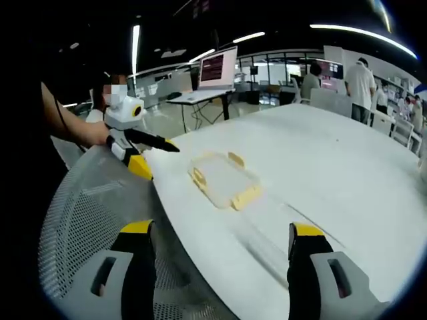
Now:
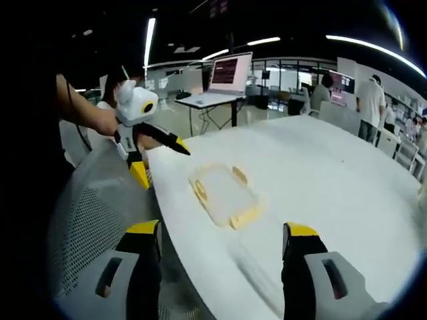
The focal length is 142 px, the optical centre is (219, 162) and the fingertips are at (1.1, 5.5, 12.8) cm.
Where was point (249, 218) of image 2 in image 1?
[249, 197]
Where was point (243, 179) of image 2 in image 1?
[240, 163]
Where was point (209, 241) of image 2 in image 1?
[212, 224]
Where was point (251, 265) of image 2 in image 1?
[259, 244]
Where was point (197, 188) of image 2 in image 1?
[195, 175]
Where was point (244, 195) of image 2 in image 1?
[242, 178]
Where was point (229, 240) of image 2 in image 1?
[232, 221]
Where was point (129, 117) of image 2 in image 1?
[120, 119]
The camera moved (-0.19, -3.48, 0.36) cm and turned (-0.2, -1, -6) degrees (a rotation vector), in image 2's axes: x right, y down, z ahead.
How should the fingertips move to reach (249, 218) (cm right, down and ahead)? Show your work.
In image 1: (249, 197)
Lens distortion: too large to triangulate
Depth ≈ 24.8 cm
Right of the camera ≈ 5.6 cm
Down from the camera ≈ 10.7 cm
Offset = (right, down, depth) − fingertips = (5.6, 10.7, 24.8) − (1.1, 5.5, 12.8) = (4.5, 5.2, 12.0) cm
Would closing now pinch that exact spot? no
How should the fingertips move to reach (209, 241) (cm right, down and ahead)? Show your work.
In image 1: (212, 224)
Lens distortion: too large to triangulate
Depth ≈ 21.6 cm
Right of the camera ≈ -1.7 cm
Down from the camera ≈ 13.6 cm
Offset = (right, down, depth) − fingertips = (-1.7, 13.6, 21.6) − (1.1, 5.5, 12.8) = (-2.8, 8.1, 8.8) cm
Would closing now pinch that exact spot? no
